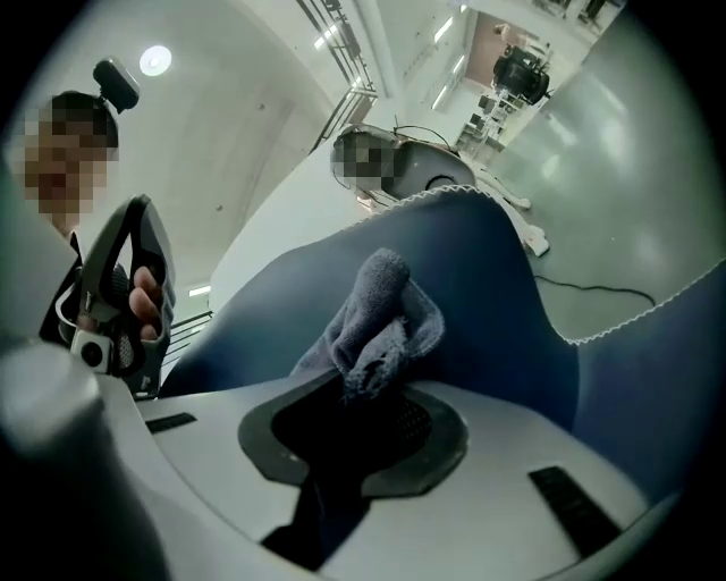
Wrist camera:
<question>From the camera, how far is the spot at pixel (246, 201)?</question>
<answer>5022 millimeters</answer>
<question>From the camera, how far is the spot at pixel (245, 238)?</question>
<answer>2356 millimeters</answer>
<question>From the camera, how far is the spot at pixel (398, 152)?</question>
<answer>722 millimeters</answer>
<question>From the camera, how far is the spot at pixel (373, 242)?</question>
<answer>170 millimeters</answer>
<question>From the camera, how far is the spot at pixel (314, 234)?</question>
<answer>1960 millimeters</answer>
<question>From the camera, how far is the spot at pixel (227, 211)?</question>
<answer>4608 millimeters</answer>
